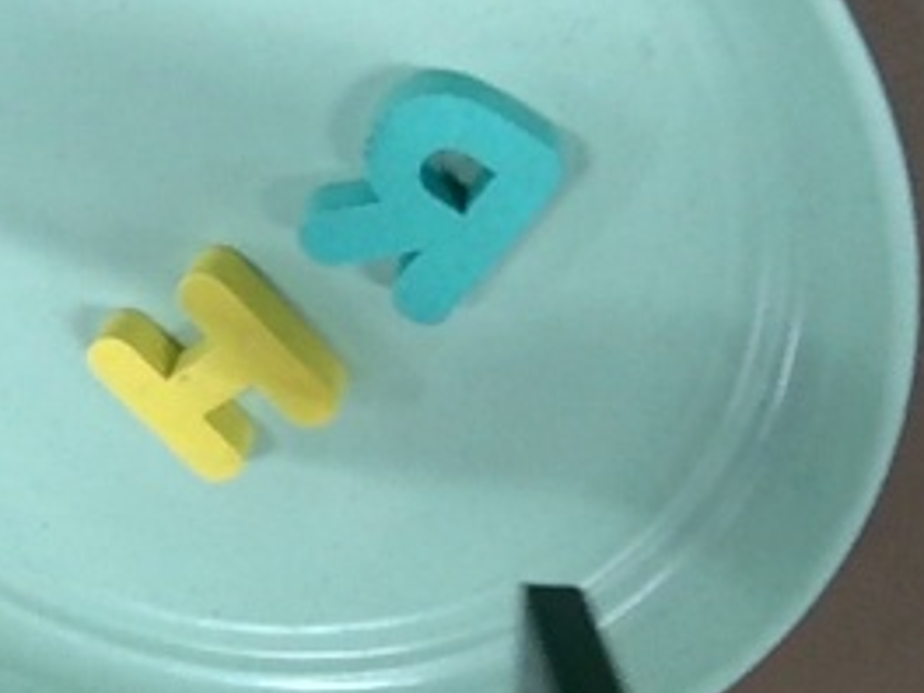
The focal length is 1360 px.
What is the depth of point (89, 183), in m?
0.21
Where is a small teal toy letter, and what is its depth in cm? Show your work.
Location: (463, 169)
Edge pixels: (390, 257), (506, 99)
Span in pixels = sqrt((506 - 390)^2 + (257 - 99)^2) = 196 px
Actual span: about 2.9 cm
Distance = focal length * actual span / span in pixels = 1360 * 2.9 / 196 = 20.1 cm
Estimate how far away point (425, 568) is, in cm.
23.0
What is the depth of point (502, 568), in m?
0.23
